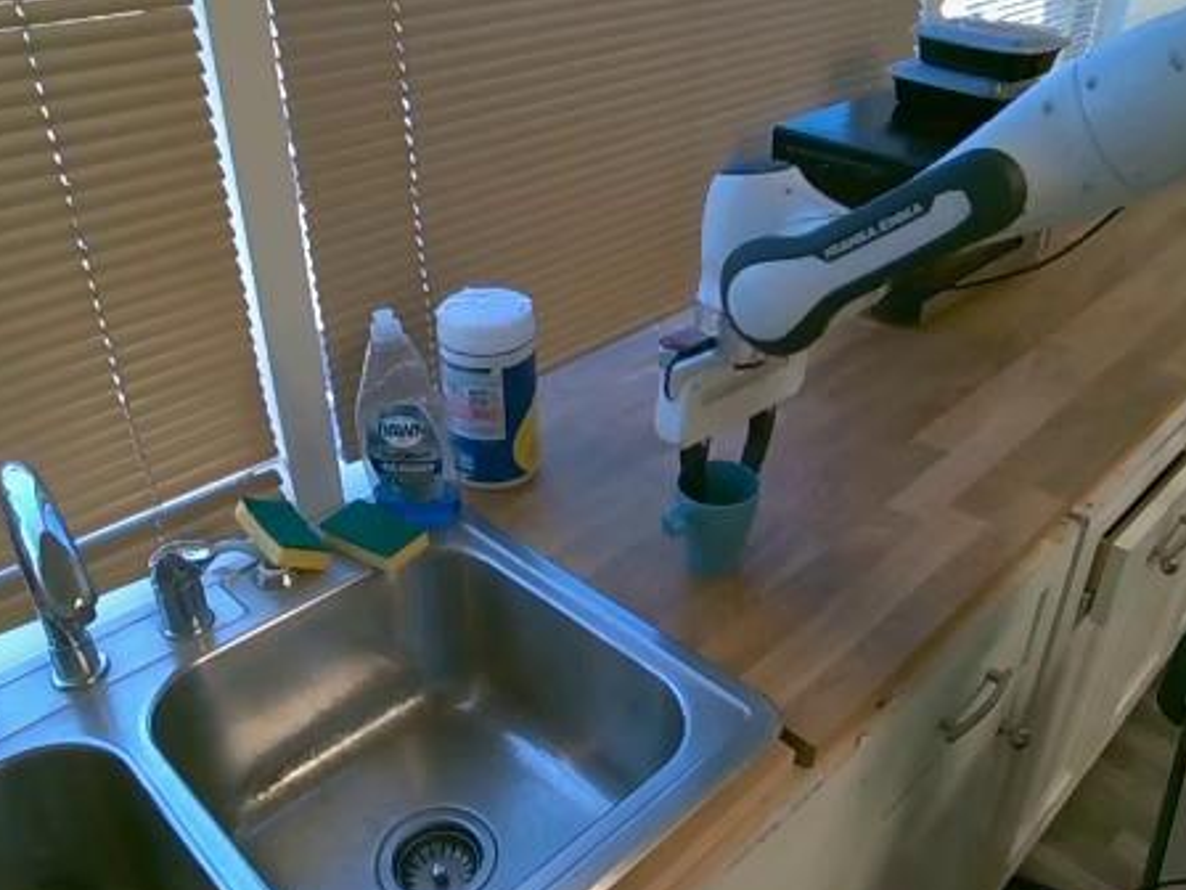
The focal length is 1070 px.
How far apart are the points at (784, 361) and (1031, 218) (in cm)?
35.5
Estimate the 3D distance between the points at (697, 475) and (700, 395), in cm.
10.0
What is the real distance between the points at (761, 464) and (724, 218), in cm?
29.6
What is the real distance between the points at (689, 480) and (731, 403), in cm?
9.3
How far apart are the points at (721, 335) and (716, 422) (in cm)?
8.8
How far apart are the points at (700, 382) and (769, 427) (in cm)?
15.8
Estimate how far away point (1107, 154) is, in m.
0.714
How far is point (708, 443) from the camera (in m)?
1.045
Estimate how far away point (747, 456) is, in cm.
113.3
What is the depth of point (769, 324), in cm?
85.3
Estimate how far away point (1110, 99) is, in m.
0.703
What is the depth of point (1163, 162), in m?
0.705
